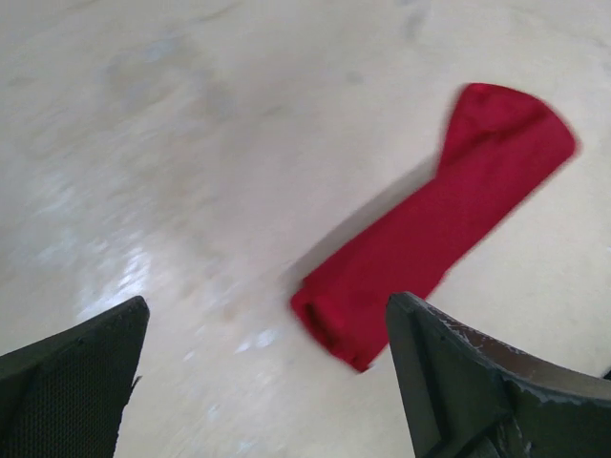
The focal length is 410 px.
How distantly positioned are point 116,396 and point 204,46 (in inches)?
10.02

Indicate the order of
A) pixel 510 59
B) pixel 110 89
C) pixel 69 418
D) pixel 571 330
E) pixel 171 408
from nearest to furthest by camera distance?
pixel 69 418
pixel 110 89
pixel 171 408
pixel 510 59
pixel 571 330

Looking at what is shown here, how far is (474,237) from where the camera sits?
0.338m

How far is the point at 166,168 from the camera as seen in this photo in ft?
0.981

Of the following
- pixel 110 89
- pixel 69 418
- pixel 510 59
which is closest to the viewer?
pixel 69 418

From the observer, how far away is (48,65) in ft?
0.906

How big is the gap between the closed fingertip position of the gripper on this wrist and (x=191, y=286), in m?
0.181

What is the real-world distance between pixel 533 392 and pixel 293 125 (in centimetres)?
27.1

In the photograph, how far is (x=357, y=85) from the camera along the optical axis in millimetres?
322

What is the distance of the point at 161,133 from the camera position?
29.6 cm

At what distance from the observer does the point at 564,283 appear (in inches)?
15.02

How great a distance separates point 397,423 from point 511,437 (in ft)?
1.038

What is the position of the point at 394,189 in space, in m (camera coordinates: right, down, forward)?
(0.073, -0.032, 0.337)

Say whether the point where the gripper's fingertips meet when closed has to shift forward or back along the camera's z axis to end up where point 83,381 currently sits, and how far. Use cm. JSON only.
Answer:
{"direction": "back", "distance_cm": 4.7}

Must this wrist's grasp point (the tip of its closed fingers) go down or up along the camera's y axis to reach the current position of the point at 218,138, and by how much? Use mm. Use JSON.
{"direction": "up", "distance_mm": 93}

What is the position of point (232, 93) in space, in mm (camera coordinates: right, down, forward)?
(-54, -100, 304)

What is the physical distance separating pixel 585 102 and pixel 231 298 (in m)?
0.350

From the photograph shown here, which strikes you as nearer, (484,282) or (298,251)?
(298,251)

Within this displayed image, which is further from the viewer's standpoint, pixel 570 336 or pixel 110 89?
pixel 570 336

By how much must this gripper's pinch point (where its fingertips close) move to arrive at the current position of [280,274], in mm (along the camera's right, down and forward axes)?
(-8, 9, 177)

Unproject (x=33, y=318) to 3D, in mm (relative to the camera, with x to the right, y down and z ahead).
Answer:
(-198, 65, 290)

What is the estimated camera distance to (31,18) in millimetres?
271

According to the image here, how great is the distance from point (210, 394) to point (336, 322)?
11.9 cm

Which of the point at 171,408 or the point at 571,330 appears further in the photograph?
the point at 571,330

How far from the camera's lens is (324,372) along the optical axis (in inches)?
13.41

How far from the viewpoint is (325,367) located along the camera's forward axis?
340mm

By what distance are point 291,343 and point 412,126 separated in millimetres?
202
